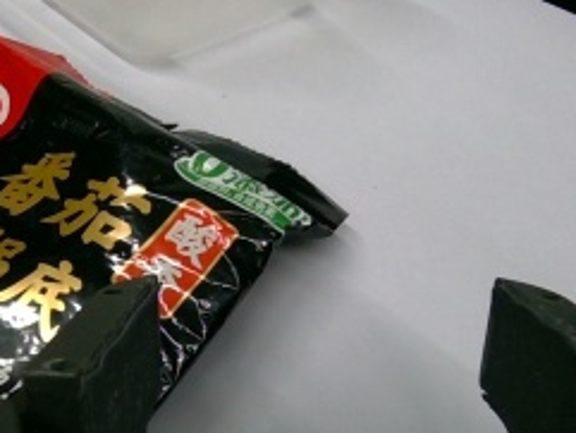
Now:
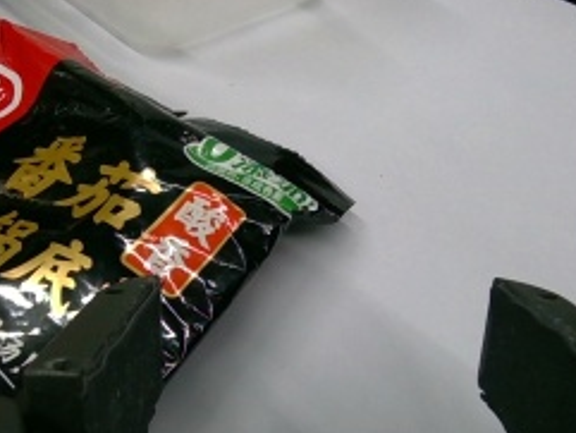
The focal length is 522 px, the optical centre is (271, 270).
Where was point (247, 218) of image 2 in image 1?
[239, 235]
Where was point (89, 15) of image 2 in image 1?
[78, 25]
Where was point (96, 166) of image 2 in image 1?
[84, 181]
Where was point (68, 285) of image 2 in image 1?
[57, 308]
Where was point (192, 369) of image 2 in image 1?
[187, 388]
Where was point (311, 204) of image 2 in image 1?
[305, 219]
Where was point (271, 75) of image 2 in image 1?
[263, 84]
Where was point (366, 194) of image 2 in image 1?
[360, 206]
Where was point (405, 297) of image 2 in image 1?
[401, 311]
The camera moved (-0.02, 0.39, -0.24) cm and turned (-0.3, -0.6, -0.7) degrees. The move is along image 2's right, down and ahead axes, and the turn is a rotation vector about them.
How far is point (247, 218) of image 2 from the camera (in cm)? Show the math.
Match in image 1: (239, 235)
Lens distortion: small
With the camera's turn undone = (239, 235) rotated by (0.3, 0.6, 0.7) degrees = (245, 232)
Disparity in y = 232 - 218 = 14 px
Pixels from centre = 232 - 270 = -38 px
Depth = (focal length * move down - pixels from centre * move ahead) / disparity = (522 * 0.39 - (-38) * (-0.24)) / 14 = (203.58 - 9.12) / 14 = 194.46 / 14 = 13.9 cm
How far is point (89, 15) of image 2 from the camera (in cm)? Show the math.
Match in image 1: (78, 25)
Lens distortion: small
With the camera's turn undone = (78, 25) rotated by (0.3, 0.6, 0.7) degrees = (87, 20)
Disparity in y = 20 - 15 = 5 px, too small to triangulate
Estimated depth ≈ 25.2 cm
